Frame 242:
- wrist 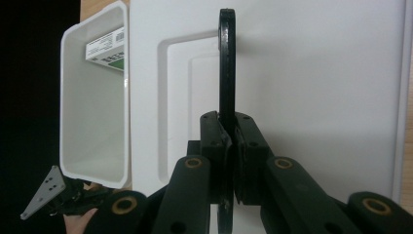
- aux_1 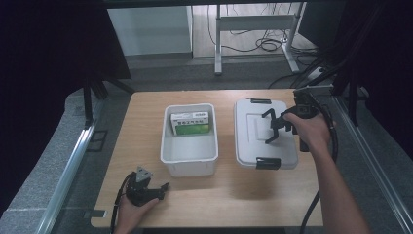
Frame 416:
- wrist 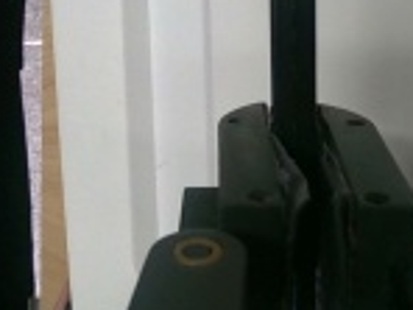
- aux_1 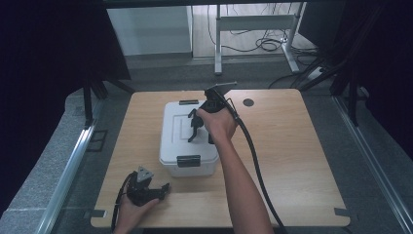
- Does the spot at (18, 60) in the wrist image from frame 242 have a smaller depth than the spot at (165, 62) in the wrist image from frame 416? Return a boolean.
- False
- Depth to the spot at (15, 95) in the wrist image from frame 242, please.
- 0.908 m
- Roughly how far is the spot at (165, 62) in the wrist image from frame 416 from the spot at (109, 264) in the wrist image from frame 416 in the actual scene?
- 0.117 m
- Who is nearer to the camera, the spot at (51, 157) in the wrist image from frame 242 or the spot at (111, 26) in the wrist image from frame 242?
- The spot at (111, 26) in the wrist image from frame 242
